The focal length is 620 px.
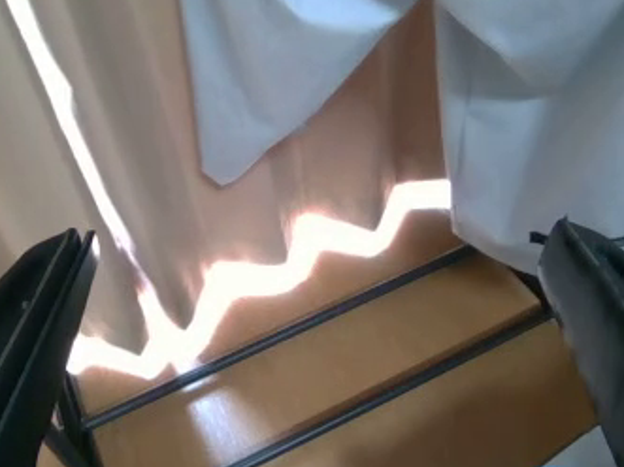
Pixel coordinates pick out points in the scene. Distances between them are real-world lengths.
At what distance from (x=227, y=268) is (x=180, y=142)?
0.277m

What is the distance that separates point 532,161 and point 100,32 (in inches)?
18.30

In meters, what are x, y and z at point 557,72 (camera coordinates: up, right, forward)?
(0.138, 0.210, 0.557)

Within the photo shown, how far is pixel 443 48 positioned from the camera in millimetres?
617

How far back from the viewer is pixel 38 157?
0.680 m

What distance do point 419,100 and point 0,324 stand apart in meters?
0.888

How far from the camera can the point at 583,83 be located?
1.899 feet

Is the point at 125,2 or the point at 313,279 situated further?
the point at 313,279

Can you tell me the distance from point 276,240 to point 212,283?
0.431 ft

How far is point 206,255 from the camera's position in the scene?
3.214 ft

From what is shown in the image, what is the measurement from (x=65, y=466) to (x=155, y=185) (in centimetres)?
39.7

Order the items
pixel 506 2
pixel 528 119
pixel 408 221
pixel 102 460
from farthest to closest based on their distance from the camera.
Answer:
pixel 408 221 → pixel 102 460 → pixel 528 119 → pixel 506 2

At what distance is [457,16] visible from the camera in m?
0.515

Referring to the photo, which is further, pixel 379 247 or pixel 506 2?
pixel 379 247

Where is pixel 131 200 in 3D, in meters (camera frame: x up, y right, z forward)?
(0.042, -0.231, 0.782)

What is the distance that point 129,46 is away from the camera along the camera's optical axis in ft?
2.247

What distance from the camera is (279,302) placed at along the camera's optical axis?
3.369 ft

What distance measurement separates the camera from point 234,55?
633 mm

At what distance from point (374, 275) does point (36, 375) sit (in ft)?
3.117

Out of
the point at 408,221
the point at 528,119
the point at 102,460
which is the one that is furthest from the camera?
the point at 408,221

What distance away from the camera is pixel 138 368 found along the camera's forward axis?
0.960 meters

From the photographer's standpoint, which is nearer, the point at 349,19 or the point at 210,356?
the point at 349,19

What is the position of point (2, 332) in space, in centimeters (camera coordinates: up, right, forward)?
(-2.0, -6.3, 12.2)
